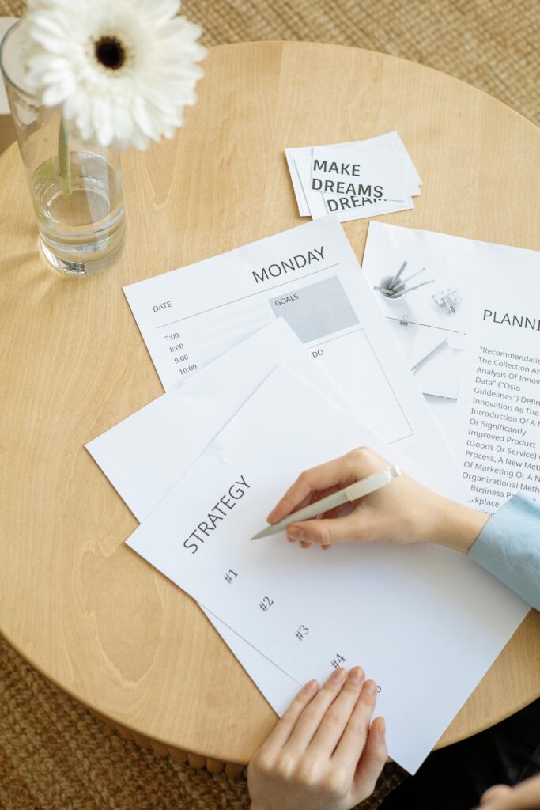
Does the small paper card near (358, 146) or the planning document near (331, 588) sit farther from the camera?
the small paper card
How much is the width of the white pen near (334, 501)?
0.4 inches
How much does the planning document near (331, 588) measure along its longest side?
10.8 inches
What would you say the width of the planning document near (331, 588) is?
7.3 inches
